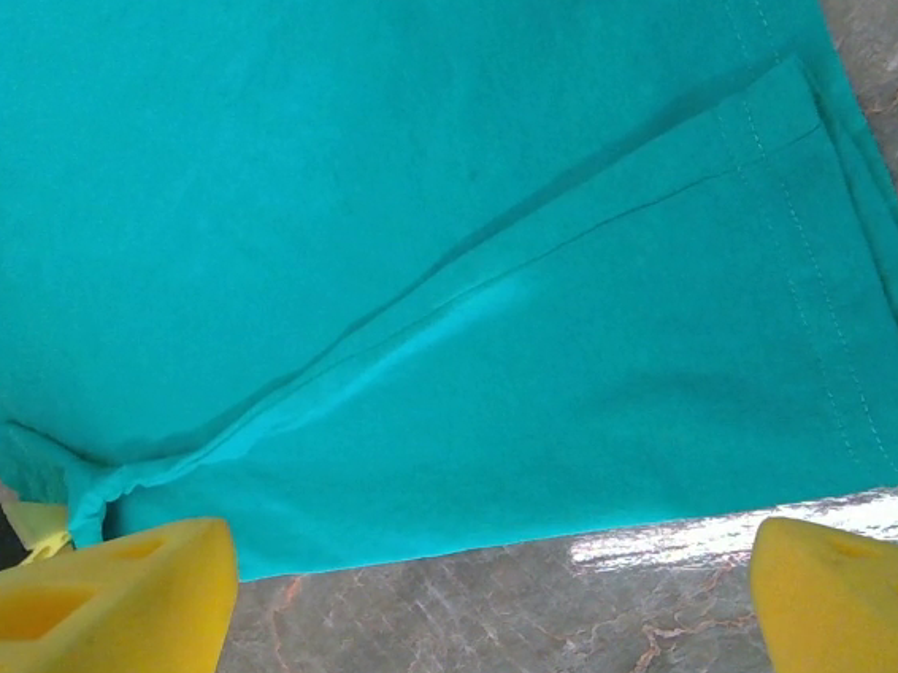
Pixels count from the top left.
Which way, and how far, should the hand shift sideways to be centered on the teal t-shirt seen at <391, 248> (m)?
left by 0.036 m
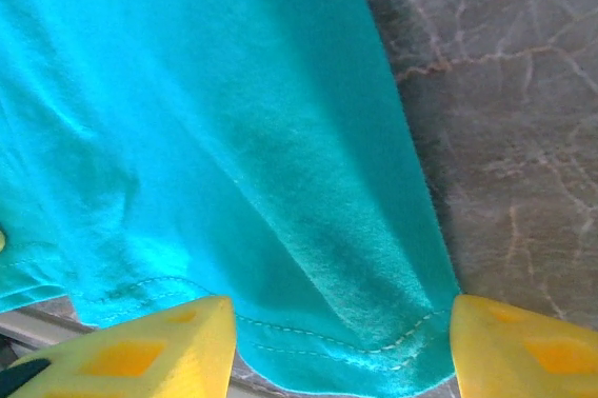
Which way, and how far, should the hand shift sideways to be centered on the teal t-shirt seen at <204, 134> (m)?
left by 0.027 m
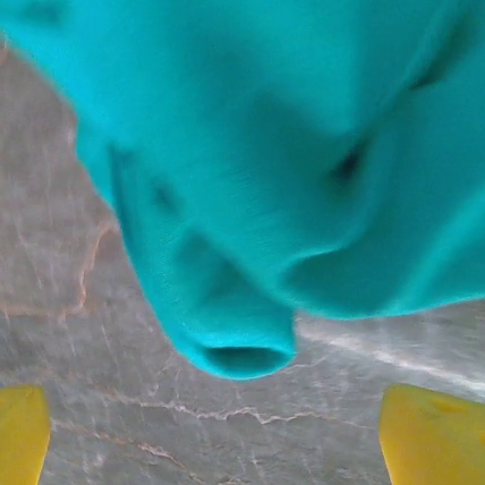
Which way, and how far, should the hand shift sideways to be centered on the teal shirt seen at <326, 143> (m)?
right by 0.023 m
